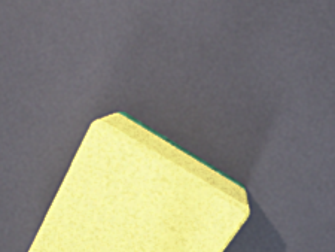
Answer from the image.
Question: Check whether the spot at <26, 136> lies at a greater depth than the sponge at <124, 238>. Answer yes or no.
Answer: Yes

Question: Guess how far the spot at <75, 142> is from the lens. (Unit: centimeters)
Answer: 15.5

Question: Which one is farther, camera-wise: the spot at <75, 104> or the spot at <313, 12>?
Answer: spot at <75, 104>

